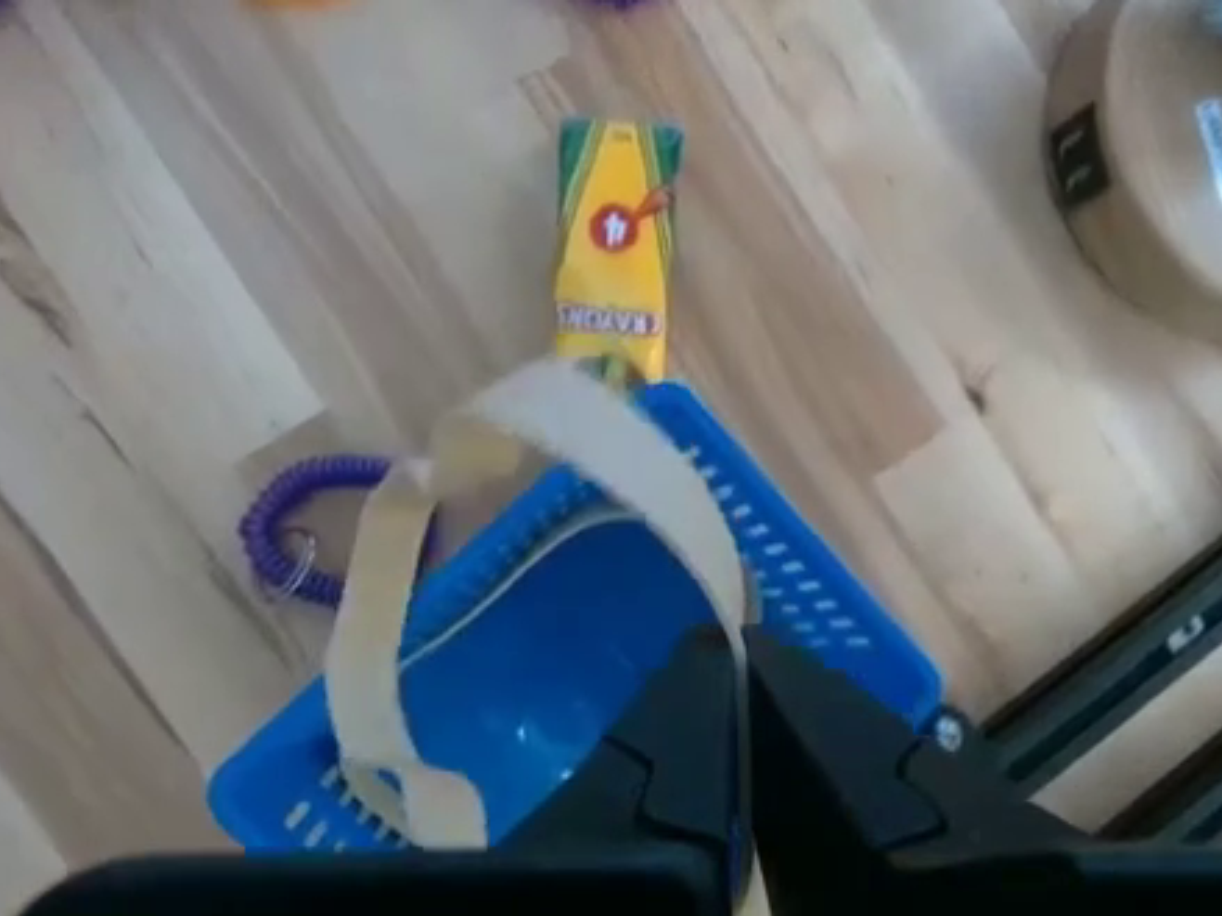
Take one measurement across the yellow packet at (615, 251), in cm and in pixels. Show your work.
Physical size ~ 3.3 cm
Opposite edges: (562, 249), (673, 254)
Apparent size = sqrt((673 - 562)**2 + (254 - 249)**2) = 111 px
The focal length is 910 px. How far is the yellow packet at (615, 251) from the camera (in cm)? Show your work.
Distance from the camera = focal length * physical size / apparent size = 910 * 3.3 / 111 = 27.1 cm
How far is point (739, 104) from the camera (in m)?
0.296
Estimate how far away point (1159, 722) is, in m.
0.306
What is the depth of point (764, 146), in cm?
29.7
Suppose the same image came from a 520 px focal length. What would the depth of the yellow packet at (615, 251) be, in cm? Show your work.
Distance from the camera = focal length * physical size / apparent size = 520 * 3.3 / 111 = 15.5 cm
